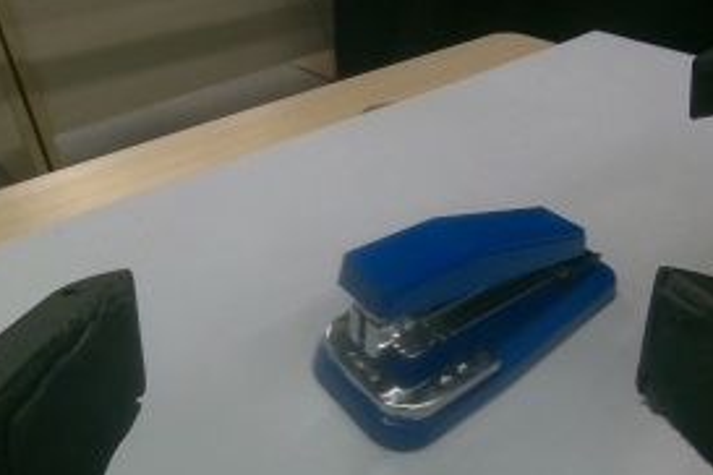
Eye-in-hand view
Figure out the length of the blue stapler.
4.5 inches
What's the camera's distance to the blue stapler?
7.7 inches
